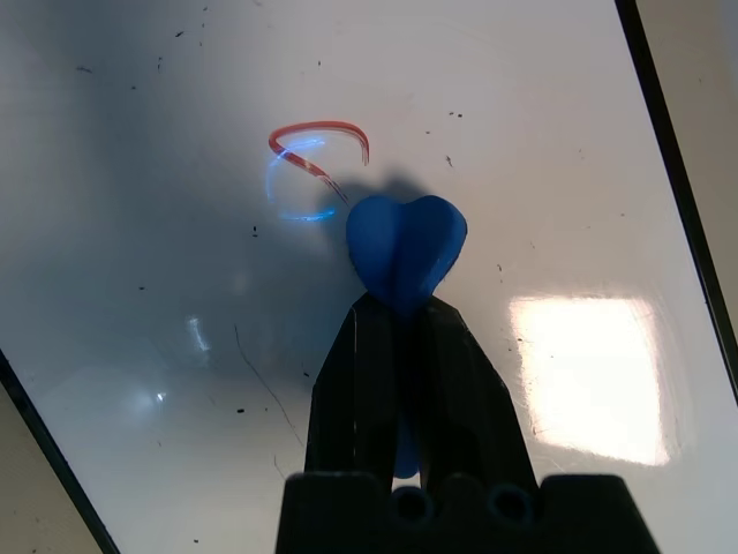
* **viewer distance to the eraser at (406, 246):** 5 inches
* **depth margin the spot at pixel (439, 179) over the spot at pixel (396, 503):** 3 inches
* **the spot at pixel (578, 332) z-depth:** 6 inches
